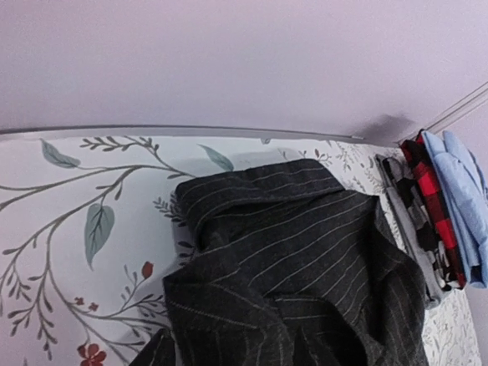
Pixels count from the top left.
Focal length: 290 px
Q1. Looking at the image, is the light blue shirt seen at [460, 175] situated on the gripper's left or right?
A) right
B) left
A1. A) right

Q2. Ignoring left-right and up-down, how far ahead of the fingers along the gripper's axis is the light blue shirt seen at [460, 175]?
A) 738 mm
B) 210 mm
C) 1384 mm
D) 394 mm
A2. B) 210 mm

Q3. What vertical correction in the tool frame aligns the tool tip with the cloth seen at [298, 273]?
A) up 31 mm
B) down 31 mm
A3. B) down 31 mm

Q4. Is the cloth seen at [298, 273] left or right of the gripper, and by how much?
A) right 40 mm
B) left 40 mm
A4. A) right 40 mm

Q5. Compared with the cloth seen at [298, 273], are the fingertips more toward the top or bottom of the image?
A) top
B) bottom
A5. B) bottom

